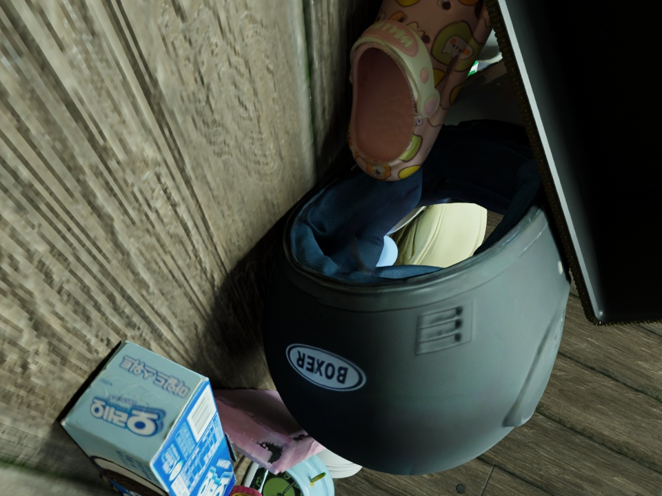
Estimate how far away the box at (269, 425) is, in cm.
60.2
